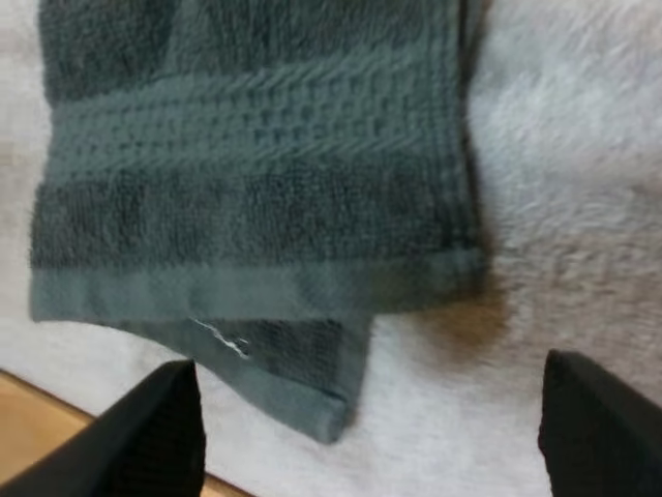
The image puts the surface at (290, 93) at a depth of 18.7 cm.
The image puts the surface at (159, 46) at a depth of 20.8 cm.
The image puts the surface at (424, 481) at a depth of 20.1 cm.
The image puts the surface at (647, 63) at a depth of 14.4 cm.
The image puts the surface at (531, 65) at a depth of 15.8 cm.
